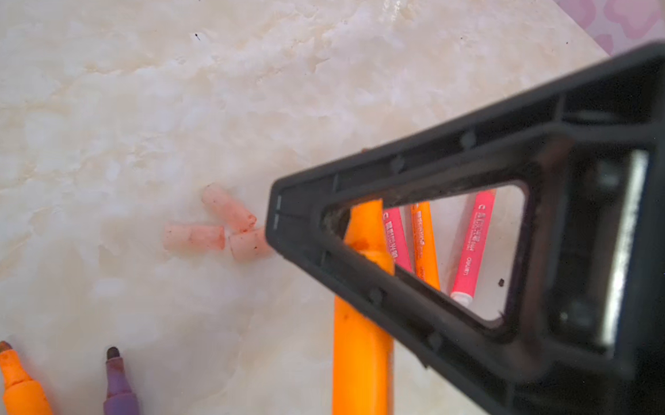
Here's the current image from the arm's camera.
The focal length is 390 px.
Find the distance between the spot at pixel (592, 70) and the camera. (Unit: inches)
Close to 2.4 in.
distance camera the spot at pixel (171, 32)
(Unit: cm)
I'd estimate 35.5 cm.
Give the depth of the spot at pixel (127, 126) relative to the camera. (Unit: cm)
Roughly 29.7 cm from the viewpoint.
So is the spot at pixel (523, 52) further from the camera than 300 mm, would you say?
yes
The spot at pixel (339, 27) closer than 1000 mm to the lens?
yes
